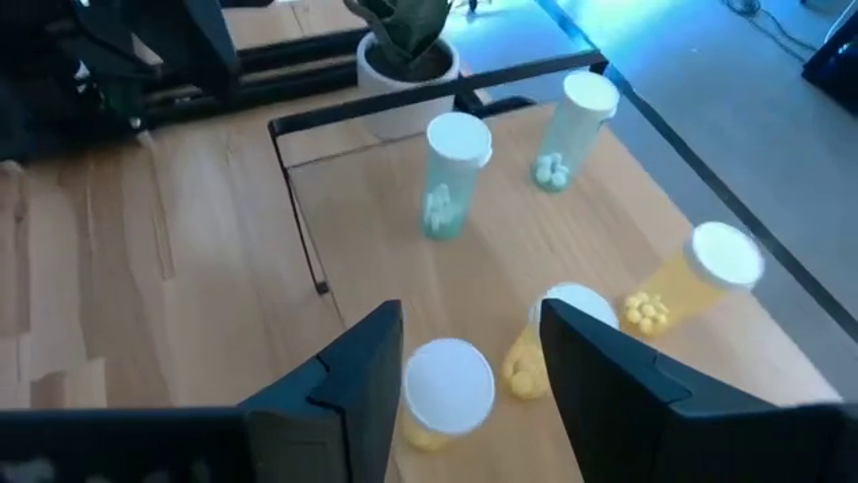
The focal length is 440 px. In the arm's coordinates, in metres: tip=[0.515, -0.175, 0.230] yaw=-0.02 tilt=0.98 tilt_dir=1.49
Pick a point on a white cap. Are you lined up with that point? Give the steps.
White cap: pixel (448, 381)
Spot straight below the gripper: (465, 350)
Gap right in the image ≈ -0.005 m
Gap up in the image ≈ -0.009 m
Image right, in the arm's axes = (cos(yaw), sin(yaw)) = (cos(-0.02), sin(-0.02)) = (1.000, -0.020)
Image up, in the arm's axes = (-sin(yaw), cos(yaw)) = (0.020, 1.000)
Move = gap right × image right + gap up × image up = -0.005 × (1.000, -0.020) + (-0.009) × (0.020, 1.000) = (-0.005, -0.009) m
Goal = tip + move = (0.515, -0.175) + (-0.005, -0.009) = (0.510, -0.184) m
Length of the move = √((-0.005)² + (-0.009)²) = 0.010 m
Lined up (within 0.02 m)? 0.010 < 0.02, so yes
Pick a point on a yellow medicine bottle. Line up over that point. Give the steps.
Yellow medicine bottle: pixel (716, 267)
Spot straight below the gripper: (465, 350)
Gap right in the image ≈ 0.091 m
Gap up in the image ≈ 0.034 m
Image right, in the arm's axes = (cos(yaw), sin(yaw)) = (cos(-0.02), sin(-0.02)) = (1.000, -0.020)
Image up, in the arm's axes = (-sin(yaw), cos(yaw)) = (0.020, 1.000)
Move = gap right × image right + gap up × image up = 0.091 × (1.000, -0.020) + 0.034 × (0.020, 1.000) = (0.092, 0.032) m
Goal = tip + move = (0.515, -0.175) + (0.092, 0.032) = (0.607, -0.143) m
Length of the move = √(0.092² + 0.032²) = 0.097 m
Lined up to begin with (within 0.02 m)? 0.097 ≥ 0.02, so no
